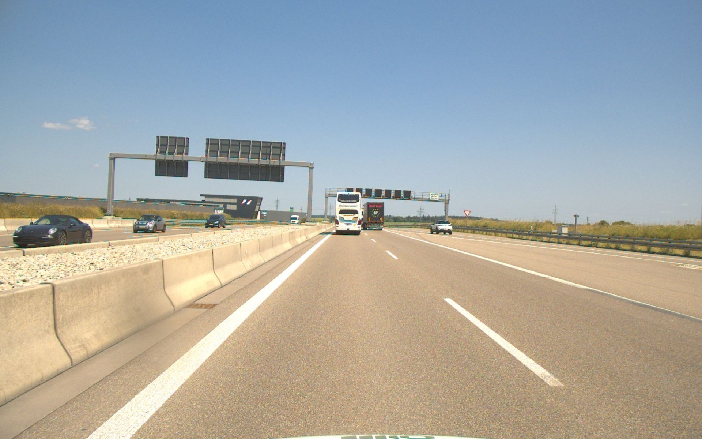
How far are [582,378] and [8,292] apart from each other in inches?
228

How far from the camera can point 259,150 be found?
65581mm

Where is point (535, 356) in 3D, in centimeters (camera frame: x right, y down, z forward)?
(208, 156, 686)

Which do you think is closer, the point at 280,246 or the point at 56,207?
the point at 280,246

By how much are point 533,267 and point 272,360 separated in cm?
1588

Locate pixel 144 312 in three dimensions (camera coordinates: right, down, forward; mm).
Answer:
(-2958, 1278, 8225)

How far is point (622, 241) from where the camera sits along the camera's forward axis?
4215 centimetres

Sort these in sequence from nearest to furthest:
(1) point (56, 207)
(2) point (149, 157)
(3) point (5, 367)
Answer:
1. (3) point (5, 367)
2. (1) point (56, 207)
3. (2) point (149, 157)

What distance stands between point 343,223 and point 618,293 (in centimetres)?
4327

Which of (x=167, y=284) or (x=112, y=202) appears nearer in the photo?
(x=167, y=284)

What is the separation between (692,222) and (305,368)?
4157cm

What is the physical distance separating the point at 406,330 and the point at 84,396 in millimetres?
4556

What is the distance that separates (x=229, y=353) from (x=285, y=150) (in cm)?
5973

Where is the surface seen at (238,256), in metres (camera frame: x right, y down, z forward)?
(-3.17, 1.04, 15.78)

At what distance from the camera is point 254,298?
1141 centimetres

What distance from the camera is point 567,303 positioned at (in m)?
11.5

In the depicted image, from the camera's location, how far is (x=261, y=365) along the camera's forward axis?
6.27 metres

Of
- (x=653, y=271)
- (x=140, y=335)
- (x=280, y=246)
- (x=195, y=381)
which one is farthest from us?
(x=280, y=246)

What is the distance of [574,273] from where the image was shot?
18188 millimetres

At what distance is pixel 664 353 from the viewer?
708 centimetres

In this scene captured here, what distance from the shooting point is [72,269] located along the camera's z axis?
331 inches

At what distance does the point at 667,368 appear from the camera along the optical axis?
638 cm

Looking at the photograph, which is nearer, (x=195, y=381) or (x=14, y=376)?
(x=14, y=376)
